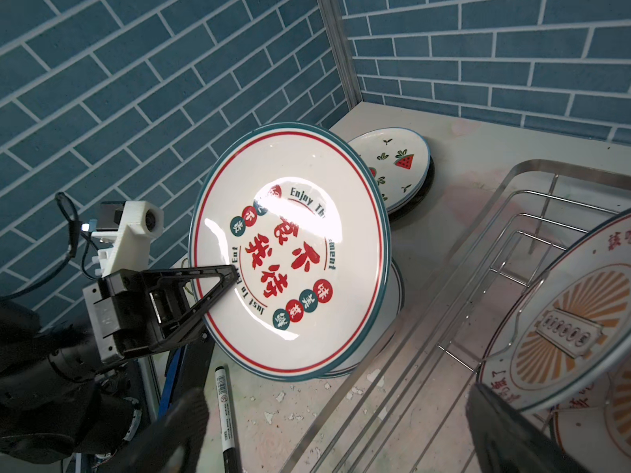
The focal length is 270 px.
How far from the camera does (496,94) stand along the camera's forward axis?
480 millimetres

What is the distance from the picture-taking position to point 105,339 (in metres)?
0.214

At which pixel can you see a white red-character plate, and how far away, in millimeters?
(292,253), 235 millimeters

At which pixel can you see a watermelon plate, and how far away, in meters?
(401, 162), 0.466 meters

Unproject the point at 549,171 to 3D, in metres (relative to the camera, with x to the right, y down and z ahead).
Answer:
(0.243, -0.063, 0.264)

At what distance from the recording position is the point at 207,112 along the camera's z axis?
1.944ft

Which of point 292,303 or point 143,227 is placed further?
point 143,227

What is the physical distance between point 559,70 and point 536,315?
37.3cm

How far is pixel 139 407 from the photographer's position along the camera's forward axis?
401 mm

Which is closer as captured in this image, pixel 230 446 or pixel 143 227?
pixel 143 227

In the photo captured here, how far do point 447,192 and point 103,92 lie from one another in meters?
0.604

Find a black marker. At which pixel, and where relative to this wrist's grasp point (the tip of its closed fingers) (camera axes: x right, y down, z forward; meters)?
(226, 418), offset (-0.117, 0.164, 0.247)

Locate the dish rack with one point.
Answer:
(522, 172)

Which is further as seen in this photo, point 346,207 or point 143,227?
point 143,227

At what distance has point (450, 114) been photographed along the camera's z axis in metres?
0.579

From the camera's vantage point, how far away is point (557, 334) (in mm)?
192

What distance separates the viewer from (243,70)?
603 millimetres

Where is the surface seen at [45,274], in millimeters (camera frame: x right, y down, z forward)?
(-510, 68, 540)

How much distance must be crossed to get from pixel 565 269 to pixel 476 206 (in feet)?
0.561

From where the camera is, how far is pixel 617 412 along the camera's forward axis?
0.559 feet

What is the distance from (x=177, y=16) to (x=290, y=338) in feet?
1.880
